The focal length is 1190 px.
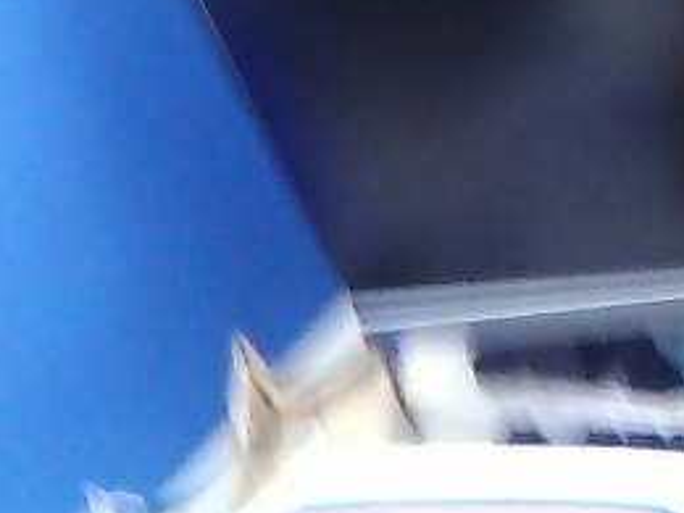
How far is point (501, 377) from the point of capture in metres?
0.588

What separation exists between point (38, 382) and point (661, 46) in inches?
15.63

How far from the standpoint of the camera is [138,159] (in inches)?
25.86

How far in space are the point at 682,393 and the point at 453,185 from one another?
17.6 centimetres

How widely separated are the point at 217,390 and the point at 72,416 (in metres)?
0.099

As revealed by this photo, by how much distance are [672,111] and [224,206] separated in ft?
1.276

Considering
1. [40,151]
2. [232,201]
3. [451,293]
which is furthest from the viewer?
[232,201]

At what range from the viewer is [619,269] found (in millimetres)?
392

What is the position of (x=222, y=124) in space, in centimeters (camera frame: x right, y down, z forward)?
(-7.0, -7.7, 69.6)

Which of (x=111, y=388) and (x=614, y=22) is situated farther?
(x=111, y=388)

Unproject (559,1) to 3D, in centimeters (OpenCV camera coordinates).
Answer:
(6.2, -7.3, 34.3)

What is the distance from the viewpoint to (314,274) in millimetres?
757

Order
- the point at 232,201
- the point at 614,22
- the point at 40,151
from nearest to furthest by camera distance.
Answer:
the point at 614,22 → the point at 40,151 → the point at 232,201

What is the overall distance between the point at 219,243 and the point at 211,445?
0.119 metres

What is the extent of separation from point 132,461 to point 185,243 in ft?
0.411

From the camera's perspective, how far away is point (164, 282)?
0.675 metres

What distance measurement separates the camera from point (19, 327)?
24.10 inches

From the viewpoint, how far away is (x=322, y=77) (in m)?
0.400

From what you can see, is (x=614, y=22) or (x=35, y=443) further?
(x=35, y=443)

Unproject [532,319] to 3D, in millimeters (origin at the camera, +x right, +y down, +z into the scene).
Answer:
(65, 21, 418)

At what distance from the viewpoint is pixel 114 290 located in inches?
25.65

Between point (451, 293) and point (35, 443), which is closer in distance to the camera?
point (451, 293)

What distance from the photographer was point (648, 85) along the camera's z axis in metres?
0.347
